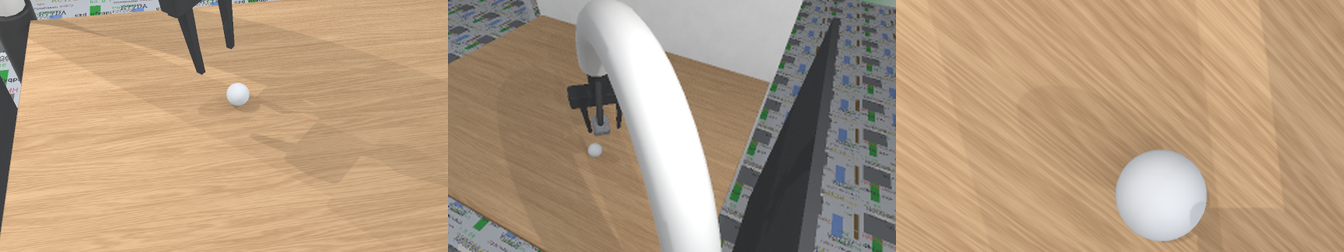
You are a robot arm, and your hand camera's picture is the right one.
<question>I'd like the distance from the camera to the ball @ (1161,195). (in millimeters) Just the number.</question>
<answer>202</answer>
<question>I'd like the distance from the camera to point (1114,172). (in millimeters) Just the number.</question>
<answer>241</answer>
<question>I'd like the distance from the camera to point (1133,165). (in millimeters) Just the number.</question>
<answer>214</answer>
<question>I'd like the distance from the camera to point (922,90). (in millimeters) Just the number.</question>
<answer>222</answer>
<question>I'd like the distance from the camera to point (1137,30). (in millimeters) Just the number.</question>
<answer>217</answer>
<question>I'd like the distance from the camera to point (1106,203). (in millimeters) Just the number.</question>
<answer>247</answer>
<question>Say the depth of point (1032,18). (in millimeters) Just the number.</question>
<answer>213</answer>
